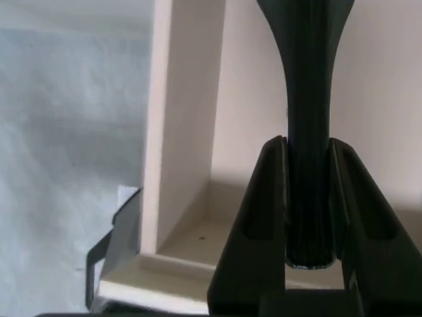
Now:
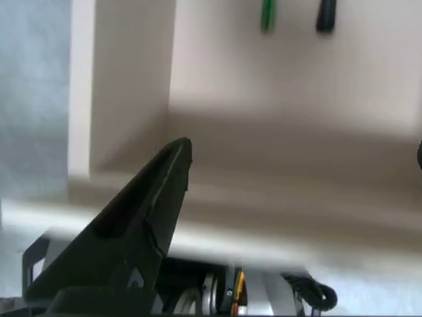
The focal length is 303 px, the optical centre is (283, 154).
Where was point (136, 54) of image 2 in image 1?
[188, 151]
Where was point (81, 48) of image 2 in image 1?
[151, 163]
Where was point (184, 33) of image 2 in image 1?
[223, 118]
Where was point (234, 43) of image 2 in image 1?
[264, 126]
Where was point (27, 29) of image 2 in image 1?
[89, 80]
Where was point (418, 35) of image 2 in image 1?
out of view
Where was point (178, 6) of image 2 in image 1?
[219, 97]
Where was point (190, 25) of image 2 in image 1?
[229, 111]
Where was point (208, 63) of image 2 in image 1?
[243, 142]
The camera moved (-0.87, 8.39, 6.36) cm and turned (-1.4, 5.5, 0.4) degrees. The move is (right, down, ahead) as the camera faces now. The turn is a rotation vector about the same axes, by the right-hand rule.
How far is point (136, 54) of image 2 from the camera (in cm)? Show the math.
In image 1: (188, 151)
Lens distortion: small
Without the rotation = (188, 151) rotated by (1.4, -5.5, -0.4) degrees = (155, 144)
Shift in y = 144 − 54 = 90 px
Pixels from centre = 144 − 154 = -10 px
Depth = (focal length × move down − pixels from centre × move ahead) ÷ shift = (303 × 8.39 − (-10) × 6.36) ÷ 90 = (2542.17 − (-63.6)) ÷ 90 = 2605.77 ÷ 90 = 29.0 cm
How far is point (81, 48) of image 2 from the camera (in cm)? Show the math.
In image 1: (151, 163)
Lens distortion: small
Without the rotation = (151, 163) rotated by (1.4, -5.5, -0.4) degrees = (115, 157)
Shift in y = 157 − 48 = 109 px
Pixels from centre = 157 − 154 = 3 px
Depth = (focal length × move down − pixels from centre × move ahead) ÷ shift = (303 × 8.39 − 3 × 6.36) ÷ 109 = (2542.17 − 19.08) ÷ 109 = 2523.09 ÷ 109 = 23.1 cm
